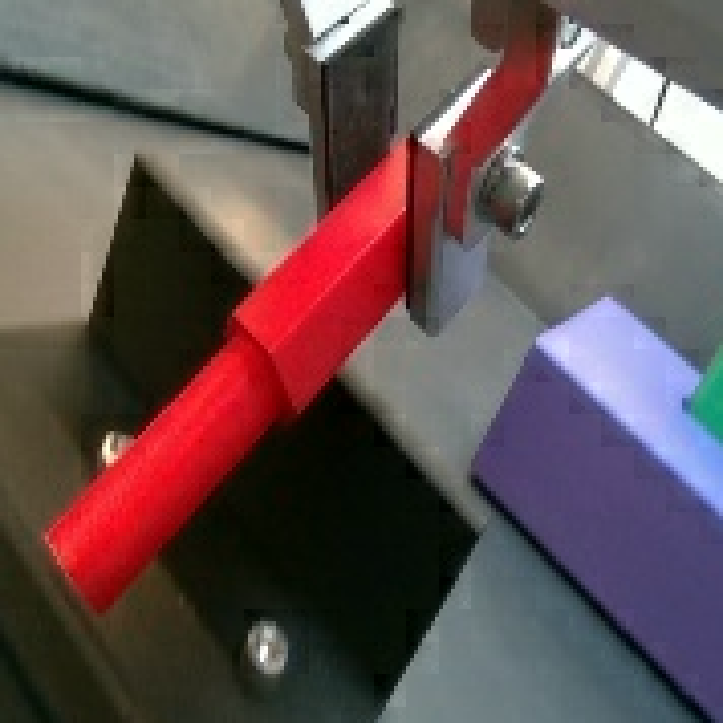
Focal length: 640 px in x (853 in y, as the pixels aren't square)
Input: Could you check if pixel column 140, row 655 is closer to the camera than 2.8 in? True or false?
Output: False.
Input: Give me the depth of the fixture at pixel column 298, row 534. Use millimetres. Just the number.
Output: 157
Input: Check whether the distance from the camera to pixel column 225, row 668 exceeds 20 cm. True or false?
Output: False.
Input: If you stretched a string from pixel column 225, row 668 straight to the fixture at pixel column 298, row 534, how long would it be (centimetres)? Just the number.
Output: 3.3
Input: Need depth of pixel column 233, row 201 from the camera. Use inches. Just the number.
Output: 13.6
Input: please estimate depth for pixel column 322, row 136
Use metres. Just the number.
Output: 0.137
